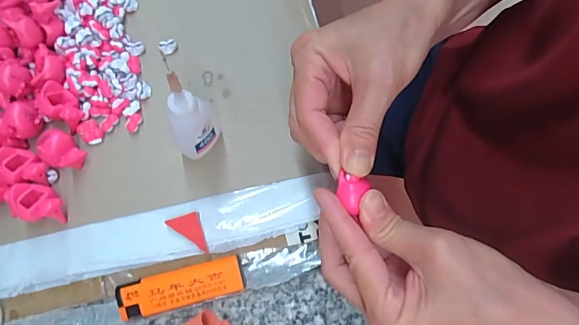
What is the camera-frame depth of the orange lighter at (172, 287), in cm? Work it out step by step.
Edge pixels: (118, 304), (241, 272)
Physical span across the line of sight ~ 8.4 cm
Apparent span = sqrt((241 - 118)**2 + (304 - 272)**2) = 127 px
Focal length ~ 390 px
Distance from the camera = focal length * physical span / apparent span = 390 * 8.4 / 127 = 25.8 cm
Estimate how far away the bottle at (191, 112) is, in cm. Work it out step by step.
Edge pixels: (163, 54), (198, 159)
Physical span across the line of sight ~ 7.2 cm
Apparent span = sqrt((198 - 163)**2 + (159 - 54)**2) = 111 px
Distance from the camera = focal length * physical span / apparent span = 390 * 7.2 / 111 = 25.3 cm
